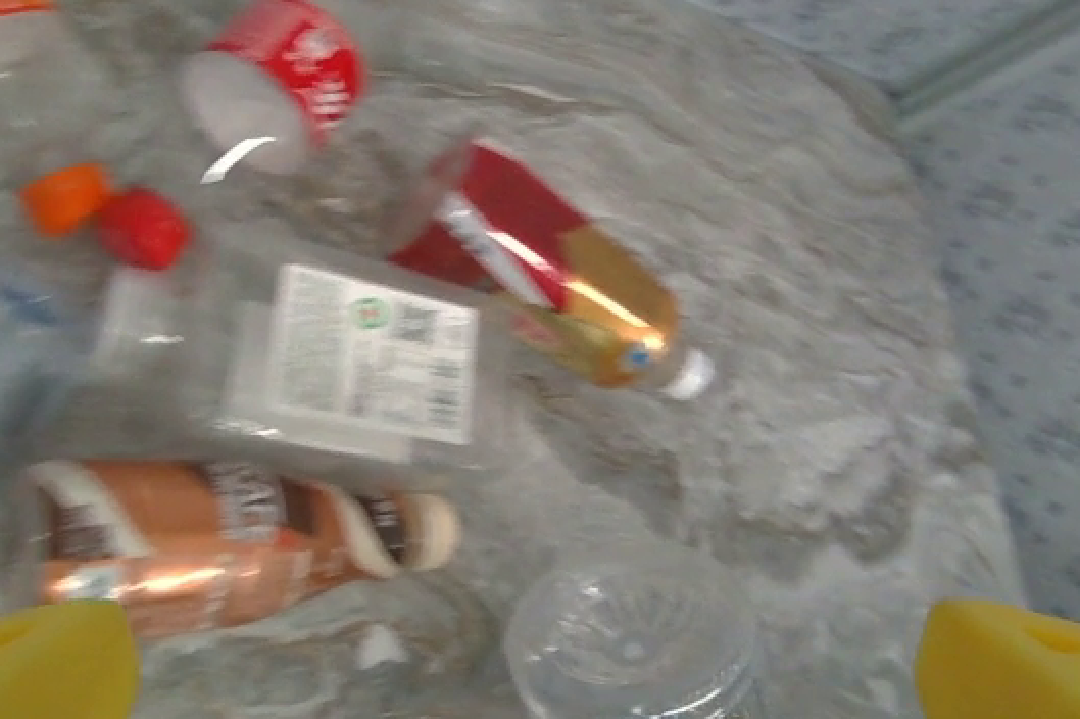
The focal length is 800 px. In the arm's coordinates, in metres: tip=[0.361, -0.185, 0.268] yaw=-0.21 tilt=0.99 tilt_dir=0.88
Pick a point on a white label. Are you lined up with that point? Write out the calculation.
White label: pixel (372, 354)
Where the gripper would land if lowered straight down: (122, 663)
Error right in the picture ≈ 0.064 m
Error up in the picture ≈ 0.114 m
Picture right, in the arm's axes = (cos(yaw), sin(yaw)) = (cos(-0.21), sin(-0.21)) = (0.978, -0.208)
Picture up, in the arm's axes = (-sin(yaw), cos(yaw)) = (0.208, 0.978)
Move = error right * picture right + error up * picture up = 0.064 * (0.978, -0.208) + 0.114 * (0.208, 0.978) = (0.086, 0.098) m
Goal = tip + move = (0.361, -0.185) + (0.086, 0.098) = (0.447, -0.087) m
Length of the move = sqrt(0.086^2 + 0.098^2) = 0.130 m
Lined up (within 0.02 m)? 0.130 >= 0.02, so no
